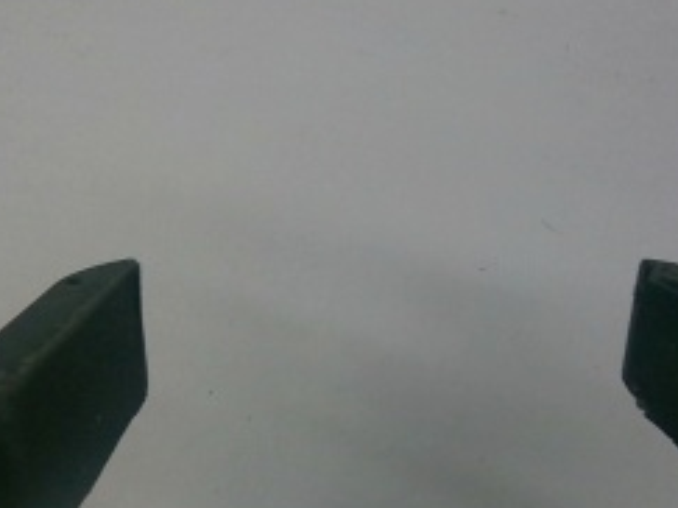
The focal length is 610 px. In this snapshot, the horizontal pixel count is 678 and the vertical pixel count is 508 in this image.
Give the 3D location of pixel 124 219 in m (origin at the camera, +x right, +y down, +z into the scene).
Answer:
(-0.073, -0.012, 0.204)

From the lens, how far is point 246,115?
225 mm

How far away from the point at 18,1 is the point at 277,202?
0.543 feet

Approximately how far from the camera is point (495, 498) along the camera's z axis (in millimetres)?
156

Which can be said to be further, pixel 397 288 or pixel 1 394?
pixel 397 288

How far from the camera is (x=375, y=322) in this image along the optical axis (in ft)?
0.598

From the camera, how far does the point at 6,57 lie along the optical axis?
246 millimetres

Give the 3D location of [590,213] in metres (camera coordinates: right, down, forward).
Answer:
(0.082, -0.013, 0.199)

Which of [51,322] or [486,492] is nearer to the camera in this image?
[51,322]

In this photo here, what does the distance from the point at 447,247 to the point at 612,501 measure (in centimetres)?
8.4

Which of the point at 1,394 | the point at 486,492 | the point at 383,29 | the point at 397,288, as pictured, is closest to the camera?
the point at 1,394

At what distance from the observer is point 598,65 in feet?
0.762

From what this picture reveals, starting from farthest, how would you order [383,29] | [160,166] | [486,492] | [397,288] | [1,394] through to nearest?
[383,29]
[160,166]
[397,288]
[486,492]
[1,394]

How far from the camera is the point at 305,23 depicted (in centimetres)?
25.0

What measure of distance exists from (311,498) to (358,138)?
12.2 cm

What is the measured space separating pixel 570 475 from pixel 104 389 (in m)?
0.125

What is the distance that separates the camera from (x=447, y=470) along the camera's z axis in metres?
0.160

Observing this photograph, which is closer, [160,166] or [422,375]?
[422,375]

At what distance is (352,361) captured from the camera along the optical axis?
0.177 m

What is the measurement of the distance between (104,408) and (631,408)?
0.141 metres

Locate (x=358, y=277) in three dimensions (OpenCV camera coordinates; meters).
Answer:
(0.006, 0.007, 0.190)

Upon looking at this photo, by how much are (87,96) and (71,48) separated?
0.030 metres

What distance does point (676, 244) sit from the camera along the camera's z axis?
7.56 inches
